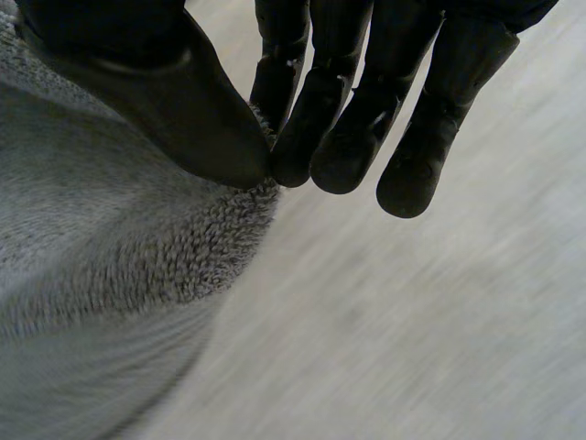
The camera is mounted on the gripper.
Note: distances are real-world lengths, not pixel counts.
What distance is there between the spot at column 459, row 231 and the spot at column 375, row 279?
Answer: about 5.9 inches
Distance of the spot at column 391, row 413 from the lens?
Answer: about 18.8 inches
Estimate the distance between the camera and the spot at column 351, row 303.
Answer: about 21.3 inches
Is the spot at column 459, row 231 further away from the camera than the spot at column 384, row 412? (yes/no)
Answer: yes
What's the camera depth reading for the spot at column 375, row 279?
Answer: about 21.6 inches
How far is the spot at column 474, row 393 from where the picture was taken?
Answer: about 18.5 inches
